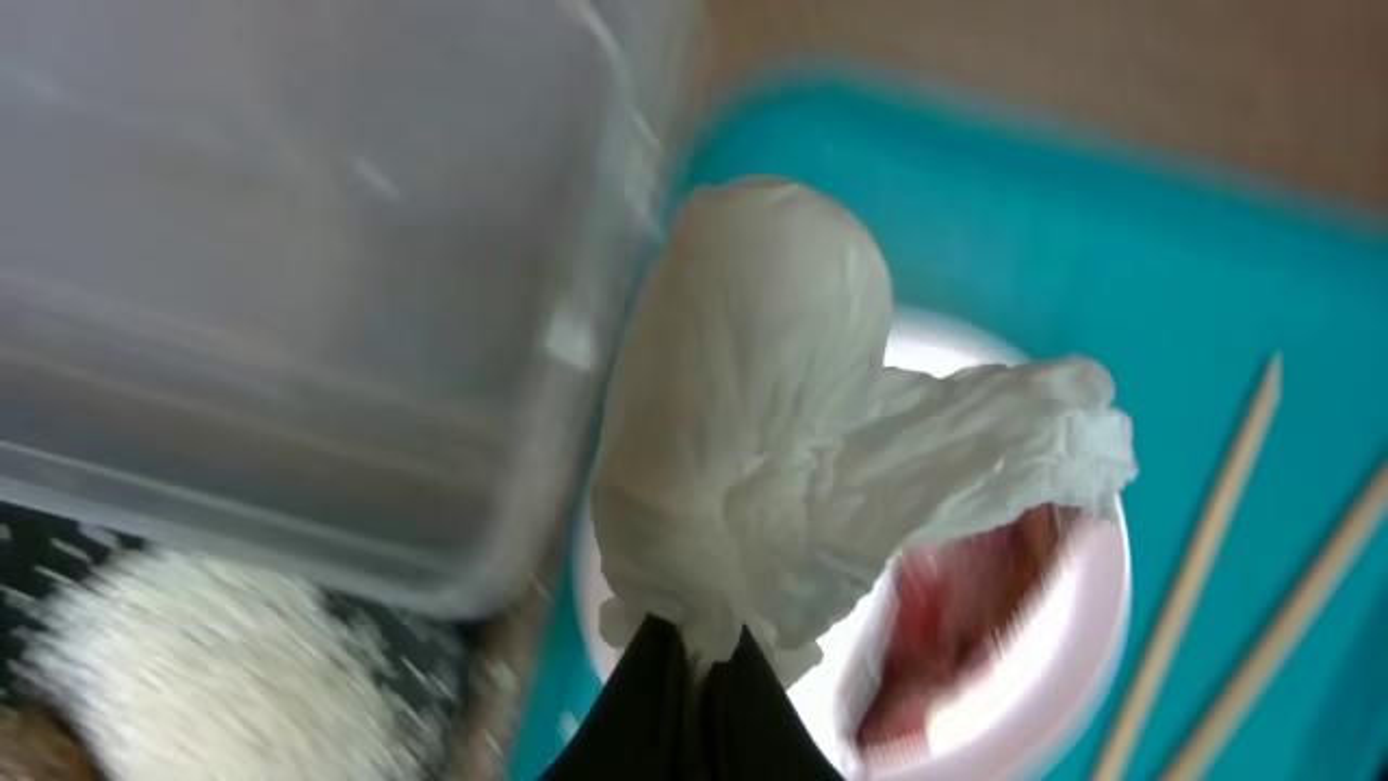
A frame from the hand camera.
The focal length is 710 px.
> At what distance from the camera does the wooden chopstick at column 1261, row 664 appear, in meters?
0.264 metres.
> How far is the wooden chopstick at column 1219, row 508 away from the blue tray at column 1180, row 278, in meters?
0.086 metres.
